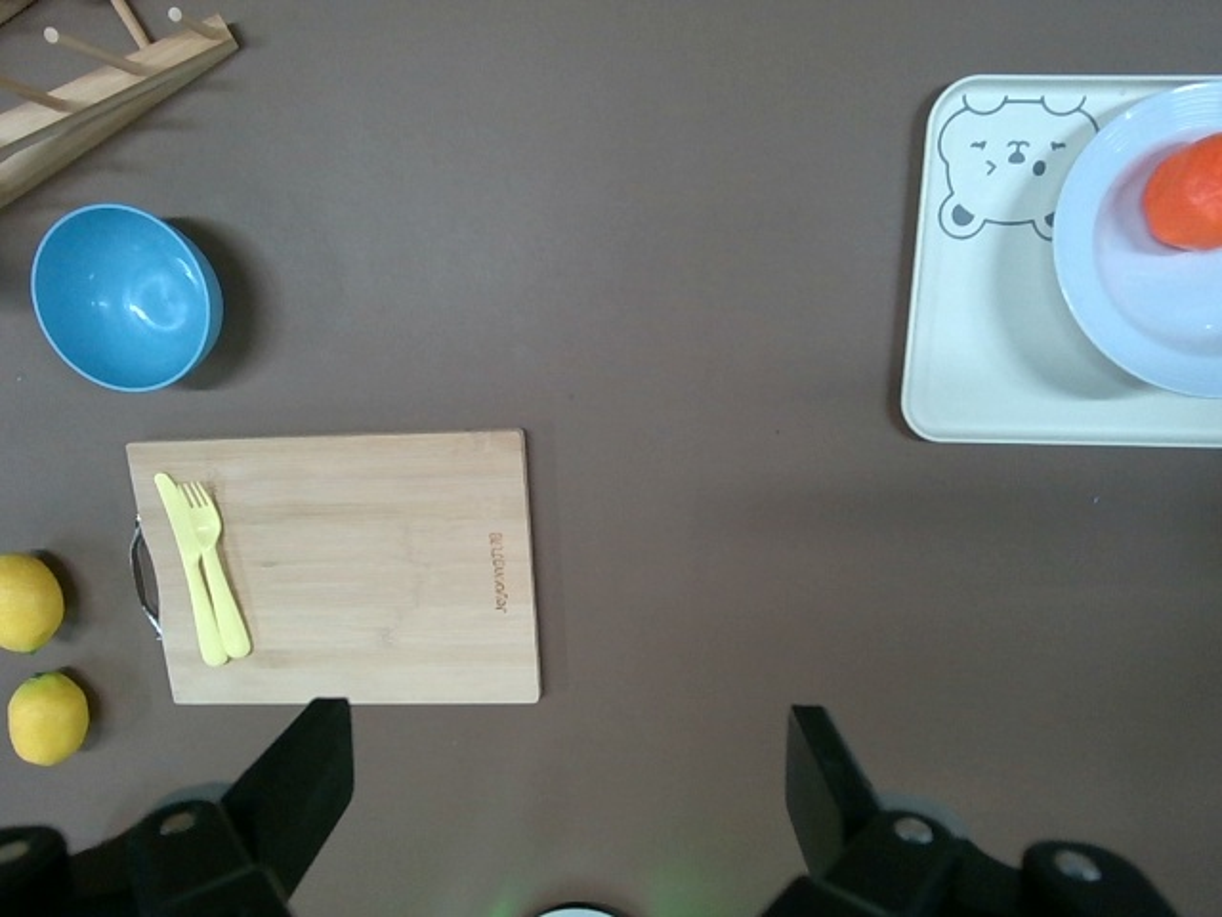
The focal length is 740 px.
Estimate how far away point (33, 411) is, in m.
0.613
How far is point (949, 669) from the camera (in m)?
0.627
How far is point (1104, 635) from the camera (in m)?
0.614
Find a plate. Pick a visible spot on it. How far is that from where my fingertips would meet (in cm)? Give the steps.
Where the fingertips would meet: pixel (570, 746), depth ≈ 16.4 cm
Plate: pixel (1142, 297), depth ≈ 55.6 cm
Ahead = object depth - fingertip depth = 55.6 - 16.4 = 39.2 cm
Right of the fingertips ≈ 40.9 cm
Down from the fingertips ≈ -19.1 cm
Straight-line distance = sqrt(ahead^2 + right^2 + down^2) = sqrt(39.2^2 + 40.9^2 + (-19.1)^2) = 59.8 cm
